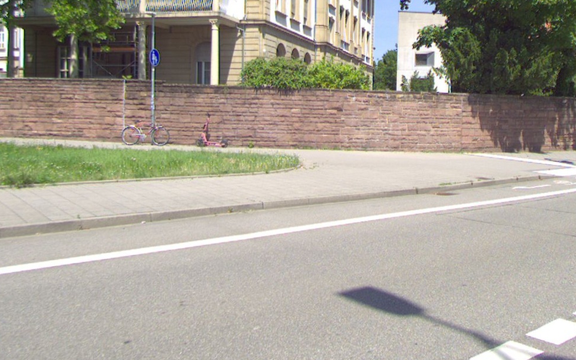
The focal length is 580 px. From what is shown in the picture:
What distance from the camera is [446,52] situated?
23737mm

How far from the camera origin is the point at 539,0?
69.1ft

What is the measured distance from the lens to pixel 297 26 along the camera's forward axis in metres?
39.5

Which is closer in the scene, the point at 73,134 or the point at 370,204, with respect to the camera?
the point at 370,204

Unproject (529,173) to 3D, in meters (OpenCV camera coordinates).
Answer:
(6.39, -0.16, 15.21)

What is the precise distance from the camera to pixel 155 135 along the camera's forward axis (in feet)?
69.5

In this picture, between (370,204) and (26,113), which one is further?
(26,113)

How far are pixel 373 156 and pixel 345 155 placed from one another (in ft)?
3.02

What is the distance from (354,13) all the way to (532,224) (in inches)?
1905

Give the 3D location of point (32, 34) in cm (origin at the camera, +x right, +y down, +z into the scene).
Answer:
(-1638, -900, 3762)

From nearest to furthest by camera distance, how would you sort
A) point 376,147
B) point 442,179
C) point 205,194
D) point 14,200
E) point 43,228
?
1. point 43,228
2. point 14,200
3. point 205,194
4. point 442,179
5. point 376,147

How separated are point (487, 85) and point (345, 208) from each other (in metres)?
15.4

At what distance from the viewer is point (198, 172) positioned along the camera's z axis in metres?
12.6

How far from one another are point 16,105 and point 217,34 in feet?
45.0

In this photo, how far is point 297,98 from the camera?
845 inches

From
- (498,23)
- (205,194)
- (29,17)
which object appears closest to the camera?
(205,194)

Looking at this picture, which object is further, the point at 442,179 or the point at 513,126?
the point at 513,126

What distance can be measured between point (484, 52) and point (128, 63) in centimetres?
2244

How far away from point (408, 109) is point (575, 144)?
9368 millimetres

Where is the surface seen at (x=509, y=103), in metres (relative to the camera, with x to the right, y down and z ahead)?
(9.18, -3.04, 23.63)

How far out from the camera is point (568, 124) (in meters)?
25.6

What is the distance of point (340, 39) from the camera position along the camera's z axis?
49.1 meters

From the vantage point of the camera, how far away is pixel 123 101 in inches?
859
